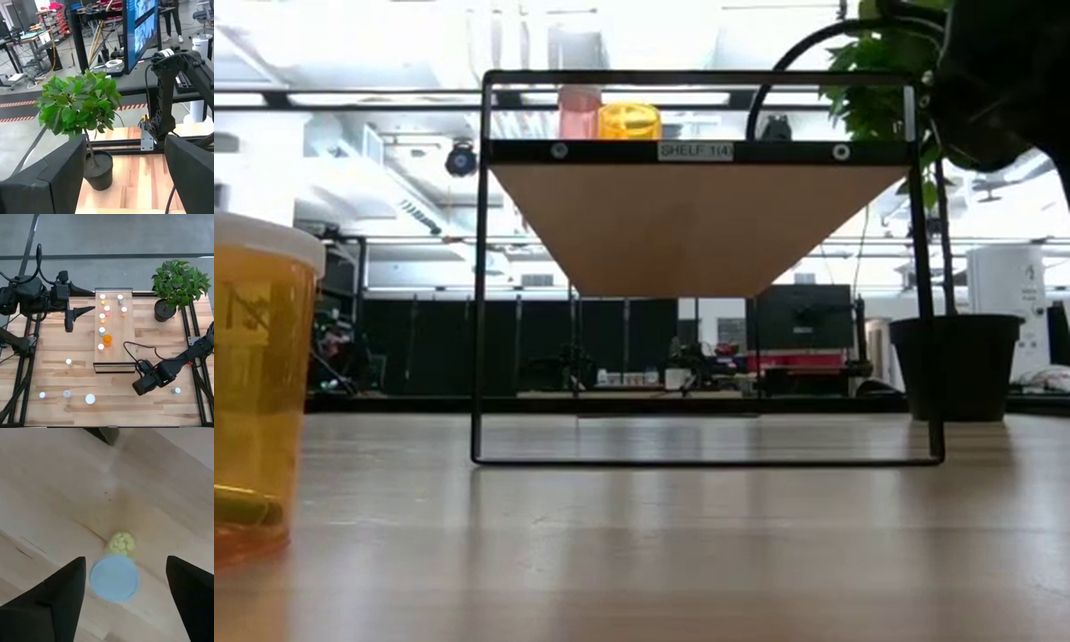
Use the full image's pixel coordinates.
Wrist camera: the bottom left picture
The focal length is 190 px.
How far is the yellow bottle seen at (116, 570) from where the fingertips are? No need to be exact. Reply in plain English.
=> Distance is 1 cm.
